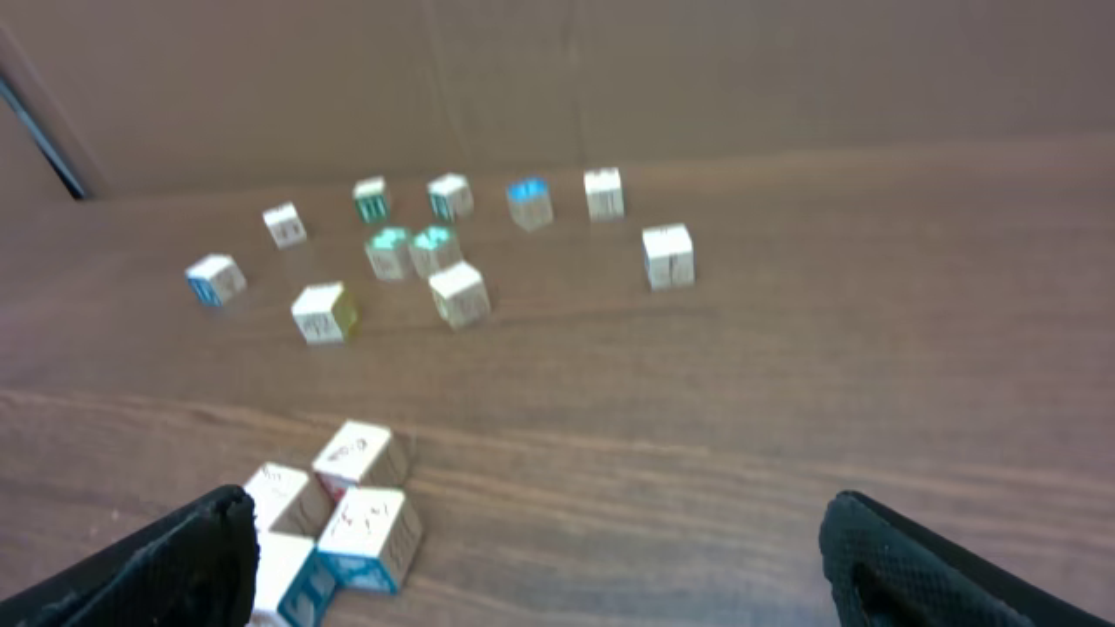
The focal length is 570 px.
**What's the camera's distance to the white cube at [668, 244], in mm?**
~385 millimetres

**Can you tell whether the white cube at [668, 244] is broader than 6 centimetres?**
no

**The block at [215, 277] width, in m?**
~0.040 metres

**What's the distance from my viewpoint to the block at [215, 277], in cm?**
~48.4 centimetres

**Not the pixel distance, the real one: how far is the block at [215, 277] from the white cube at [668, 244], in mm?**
~383 millimetres

